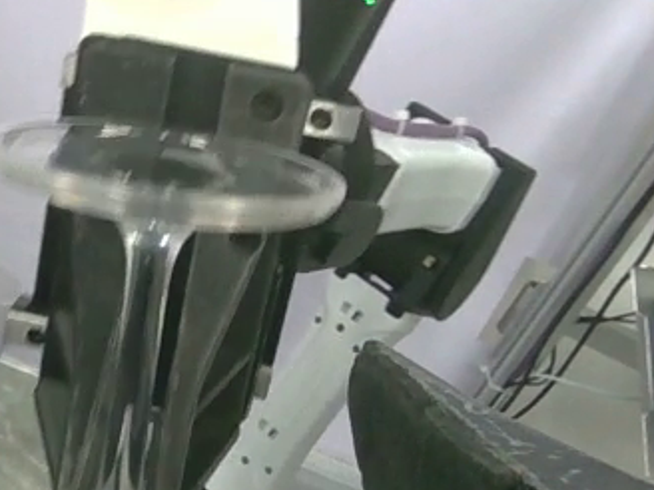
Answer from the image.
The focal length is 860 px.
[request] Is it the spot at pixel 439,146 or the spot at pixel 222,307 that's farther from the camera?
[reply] The spot at pixel 439,146
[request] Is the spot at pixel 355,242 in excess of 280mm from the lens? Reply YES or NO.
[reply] YES
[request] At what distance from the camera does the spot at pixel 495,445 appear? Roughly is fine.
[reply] 100mm
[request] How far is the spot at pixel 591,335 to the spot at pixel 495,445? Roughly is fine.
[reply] 855mm
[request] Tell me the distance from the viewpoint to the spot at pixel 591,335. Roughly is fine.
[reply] 919mm
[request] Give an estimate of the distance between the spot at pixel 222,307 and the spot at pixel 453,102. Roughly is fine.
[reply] 710mm
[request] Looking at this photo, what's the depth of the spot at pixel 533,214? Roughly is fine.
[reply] 929mm
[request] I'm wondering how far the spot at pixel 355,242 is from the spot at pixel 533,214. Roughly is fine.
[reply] 589mm
